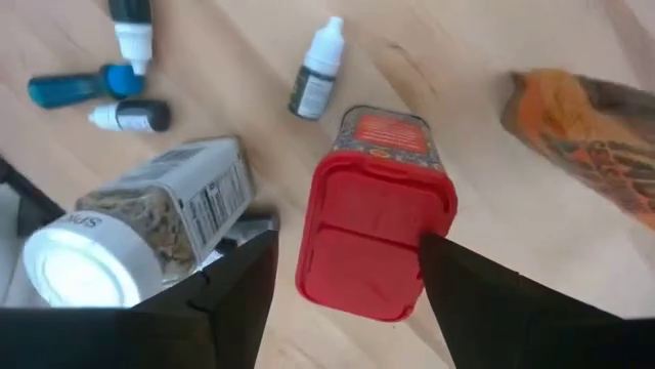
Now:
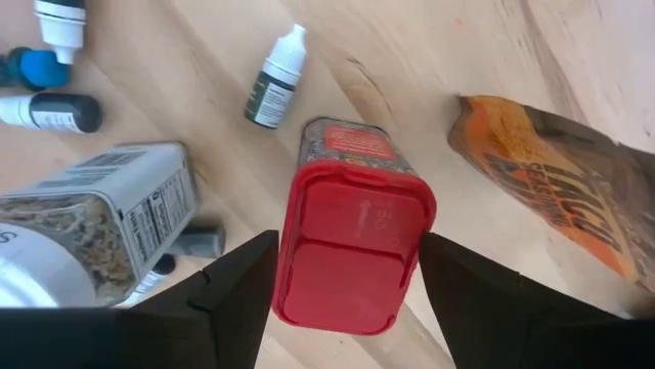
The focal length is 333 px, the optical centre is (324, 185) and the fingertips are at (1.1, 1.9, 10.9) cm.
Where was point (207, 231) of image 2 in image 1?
[262, 217]
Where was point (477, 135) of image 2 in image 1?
[531, 114]
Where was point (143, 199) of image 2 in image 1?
[201, 189]
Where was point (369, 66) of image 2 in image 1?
[411, 49]
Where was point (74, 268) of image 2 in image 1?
[144, 248]
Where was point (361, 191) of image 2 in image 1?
[380, 182]
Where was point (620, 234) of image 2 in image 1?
out of view
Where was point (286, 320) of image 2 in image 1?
[308, 298]
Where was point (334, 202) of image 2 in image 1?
[353, 192]
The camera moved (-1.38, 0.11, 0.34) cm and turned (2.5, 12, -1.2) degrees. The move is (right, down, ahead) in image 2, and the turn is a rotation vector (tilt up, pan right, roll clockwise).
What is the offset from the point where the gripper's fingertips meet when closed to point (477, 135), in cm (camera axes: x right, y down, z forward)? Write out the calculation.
Same point in image 1: (531, 114)
Lens distortion: small
With the camera's turn undone = (531, 114) rotated by (-2.5, -12, 1.2) degrees = (444, 138)
Shift in x = 444 - 477 = -33 px
Pixels from centre = 444 - 324 = 120 px
Depth = (focal length * move right - pixels from centre * move ahead) / shift = (333 * (-1.38) - 120 * 0.34) / (-33) = (-459.54 - 40.8) / (-33) = -500.34 / (-33) = 15.2 cm
Right of the camera = (x - centre x) * depth / focal length = (477 - 324) * 15.2 / 333 = 7.0 cm
Down from the camera = (y - centre y) * depth / focal length = (135 - 185) * 15.2 / 333 = -2.3 cm
Offset = (right, down, depth) - fingertips = (7.0, -2.3, 15.2) - (1.1, 1.9, 10.9) = (5.9, -4.2, 4.3) cm
Between the fingers? no
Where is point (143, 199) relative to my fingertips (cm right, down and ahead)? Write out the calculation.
Same point in image 1: (201, 189)
Lens distortion: small
With the camera's turn undone = (201, 189) rotated by (-2.5, -12, 1.2) degrees = (113, 201)
Shift in x = 113 - 143 = -30 px
Pixels from centre = 113 - 324 = -211 px
Depth = (focal length * move right - pixels from centre * move ahead) / shift = (333 * (-1.38) - (-211) * 0.34) / (-30) = (-459.54 - (-71.74)) / (-30) = -387.8 / (-30) = 12.9 cm
Right of the camera = (x - centre x) * depth / focal length = (143 - 324) * 12.9 / 333 = -7.0 cm
Down from the camera = (y - centre y) * depth / focal length = (199 - 185) * 12.9 / 333 = 0.5 cm
Offset = (right, down, depth) - fingertips = (-7.0, 0.5, 12.9) - (1.1, 1.9, 10.9) = (-8.1, -1.4, 2.0) cm
Between the fingers? no
